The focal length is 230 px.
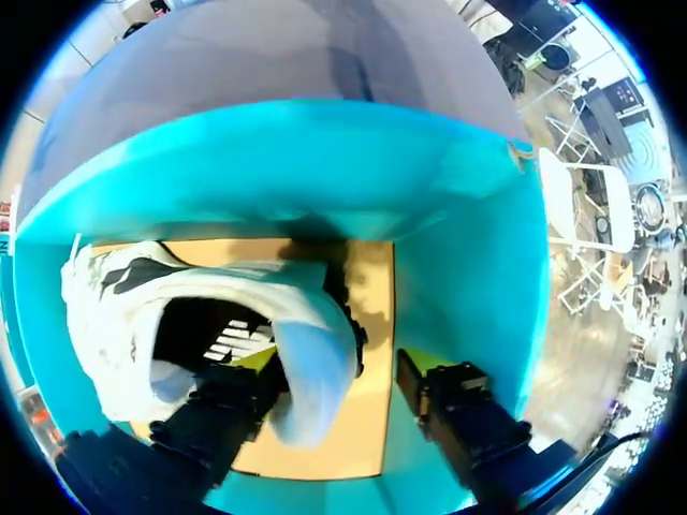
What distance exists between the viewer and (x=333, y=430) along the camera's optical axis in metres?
0.176

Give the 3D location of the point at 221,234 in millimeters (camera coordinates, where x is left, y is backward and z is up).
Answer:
(89, -150, 21)

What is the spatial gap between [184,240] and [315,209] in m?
0.140

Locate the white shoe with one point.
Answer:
[119, 291]

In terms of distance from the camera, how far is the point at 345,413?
0.177 metres

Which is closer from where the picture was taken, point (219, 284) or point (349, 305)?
point (219, 284)

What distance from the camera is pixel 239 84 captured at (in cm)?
17.2

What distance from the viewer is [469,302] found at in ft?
0.278

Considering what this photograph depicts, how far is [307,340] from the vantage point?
72 millimetres

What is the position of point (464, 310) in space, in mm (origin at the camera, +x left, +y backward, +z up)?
(-54, -88, -21)

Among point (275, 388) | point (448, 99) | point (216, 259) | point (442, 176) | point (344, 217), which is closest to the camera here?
point (442, 176)

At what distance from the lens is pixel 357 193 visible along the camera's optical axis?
83 millimetres

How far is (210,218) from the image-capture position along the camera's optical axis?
4.23 inches

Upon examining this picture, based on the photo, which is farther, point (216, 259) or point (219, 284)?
point (216, 259)

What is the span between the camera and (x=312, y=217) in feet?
0.375

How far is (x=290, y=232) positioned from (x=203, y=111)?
183mm

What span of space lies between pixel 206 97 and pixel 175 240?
0.544 ft

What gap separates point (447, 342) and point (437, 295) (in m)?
0.026
